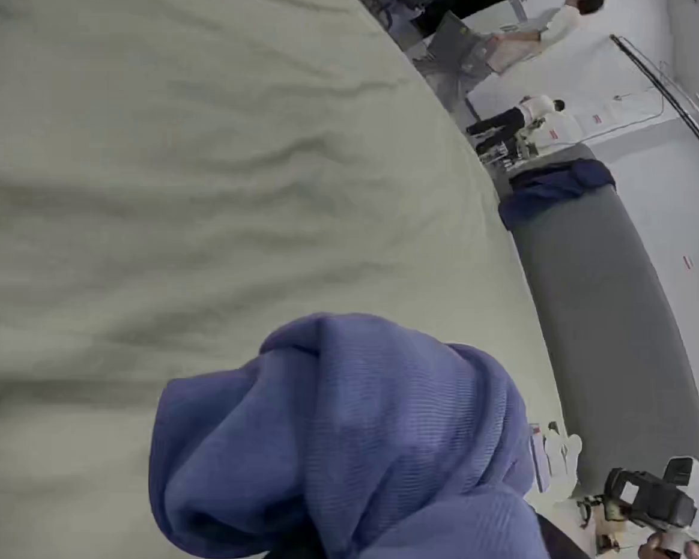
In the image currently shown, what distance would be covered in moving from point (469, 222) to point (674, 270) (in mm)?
7017

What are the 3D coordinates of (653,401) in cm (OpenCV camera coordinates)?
(96.4, 36.3, 73.7)

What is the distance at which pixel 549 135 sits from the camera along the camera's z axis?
22.805ft

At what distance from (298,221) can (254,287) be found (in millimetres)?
94

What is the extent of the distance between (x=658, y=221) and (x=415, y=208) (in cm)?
778.8

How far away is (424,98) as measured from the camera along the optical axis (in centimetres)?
101.9

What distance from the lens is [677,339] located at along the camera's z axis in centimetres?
74.8

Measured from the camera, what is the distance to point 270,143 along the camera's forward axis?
0.339 m

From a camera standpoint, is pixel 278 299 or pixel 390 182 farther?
pixel 390 182

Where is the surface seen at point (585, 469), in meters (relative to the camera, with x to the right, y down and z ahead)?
(0.761, 0.621, 0.811)

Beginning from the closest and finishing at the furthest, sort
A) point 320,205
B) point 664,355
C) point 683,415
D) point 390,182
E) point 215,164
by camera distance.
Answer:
point 215,164
point 320,205
point 390,182
point 683,415
point 664,355

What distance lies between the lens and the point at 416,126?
0.785 meters

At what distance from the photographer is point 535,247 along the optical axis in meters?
1.273

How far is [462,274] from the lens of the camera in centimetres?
64.1

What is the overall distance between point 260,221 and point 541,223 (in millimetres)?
1344

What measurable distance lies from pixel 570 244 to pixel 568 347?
1.424 ft

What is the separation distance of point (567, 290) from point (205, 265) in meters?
1.270

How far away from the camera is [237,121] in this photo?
312 mm

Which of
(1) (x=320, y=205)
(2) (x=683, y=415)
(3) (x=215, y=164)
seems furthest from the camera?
(2) (x=683, y=415)

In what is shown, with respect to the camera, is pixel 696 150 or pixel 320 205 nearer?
pixel 320 205

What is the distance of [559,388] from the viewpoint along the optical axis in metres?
0.991

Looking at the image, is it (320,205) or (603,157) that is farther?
(603,157)

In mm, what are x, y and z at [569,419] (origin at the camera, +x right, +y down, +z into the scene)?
(741, 468, 923)
